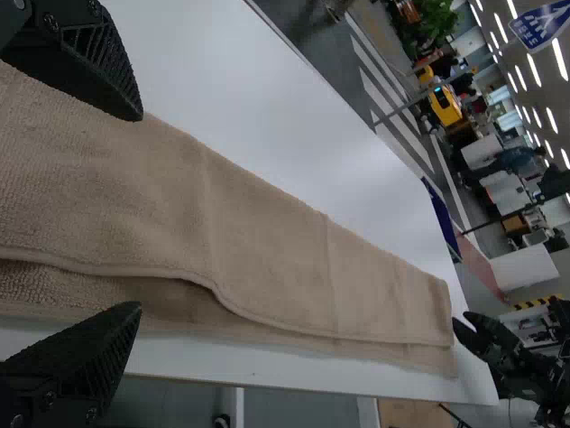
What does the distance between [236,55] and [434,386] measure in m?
0.578

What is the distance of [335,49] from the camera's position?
4426 millimetres

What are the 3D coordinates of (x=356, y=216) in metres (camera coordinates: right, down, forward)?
(0.121, 0.004, 0.601)

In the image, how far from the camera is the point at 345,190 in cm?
60.8

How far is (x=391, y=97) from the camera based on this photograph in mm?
5913

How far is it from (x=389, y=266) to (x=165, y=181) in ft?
1.281

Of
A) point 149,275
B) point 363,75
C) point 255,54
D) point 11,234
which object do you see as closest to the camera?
point 11,234

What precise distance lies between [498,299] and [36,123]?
659.5 centimetres

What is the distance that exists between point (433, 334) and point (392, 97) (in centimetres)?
597.4

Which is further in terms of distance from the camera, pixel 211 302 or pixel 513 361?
pixel 513 361

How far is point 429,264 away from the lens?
80.3 centimetres

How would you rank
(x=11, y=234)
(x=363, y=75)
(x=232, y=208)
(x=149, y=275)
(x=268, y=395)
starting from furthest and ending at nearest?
1. (x=363, y=75)
2. (x=268, y=395)
3. (x=232, y=208)
4. (x=149, y=275)
5. (x=11, y=234)

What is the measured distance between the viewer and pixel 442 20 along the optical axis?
333.08 inches

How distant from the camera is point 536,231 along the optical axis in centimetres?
748.5

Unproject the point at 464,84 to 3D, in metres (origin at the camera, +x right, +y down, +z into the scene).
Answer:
(3.782, -2.727, 7.381)

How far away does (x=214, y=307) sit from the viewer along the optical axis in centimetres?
28.3

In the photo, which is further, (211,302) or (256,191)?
(256,191)

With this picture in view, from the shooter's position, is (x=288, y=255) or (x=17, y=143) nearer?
(x=17, y=143)

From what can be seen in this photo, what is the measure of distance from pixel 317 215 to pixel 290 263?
0.312ft

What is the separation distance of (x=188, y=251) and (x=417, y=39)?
33.007 ft

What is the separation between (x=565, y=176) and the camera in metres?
4.668

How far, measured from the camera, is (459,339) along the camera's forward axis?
2.196 feet

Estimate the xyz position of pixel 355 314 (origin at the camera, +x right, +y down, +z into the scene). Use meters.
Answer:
(0.087, 0.124, 0.437)
